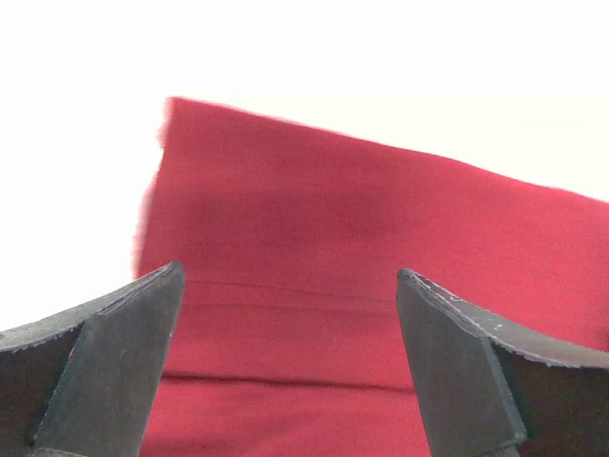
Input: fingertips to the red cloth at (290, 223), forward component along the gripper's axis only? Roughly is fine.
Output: 0.05 m forward.
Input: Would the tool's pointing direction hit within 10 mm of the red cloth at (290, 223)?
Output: No
